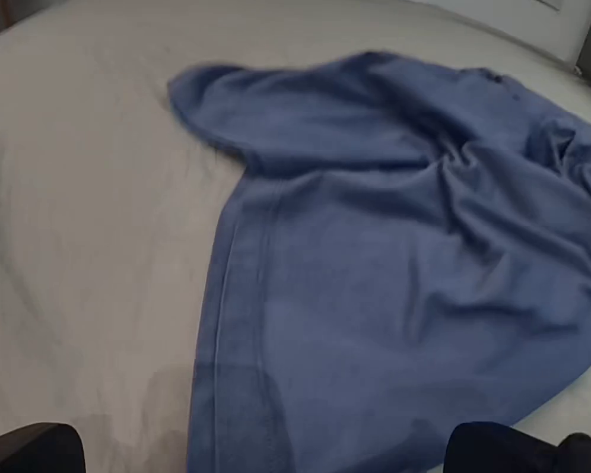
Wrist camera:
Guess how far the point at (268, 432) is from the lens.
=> 11.4 centimetres
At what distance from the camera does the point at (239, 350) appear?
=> 13.8 centimetres
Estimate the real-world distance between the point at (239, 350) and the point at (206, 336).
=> 1.6 centimetres
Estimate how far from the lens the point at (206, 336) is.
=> 14.1 centimetres
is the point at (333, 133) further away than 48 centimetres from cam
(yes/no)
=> no
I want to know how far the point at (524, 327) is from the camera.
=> 15.4 centimetres
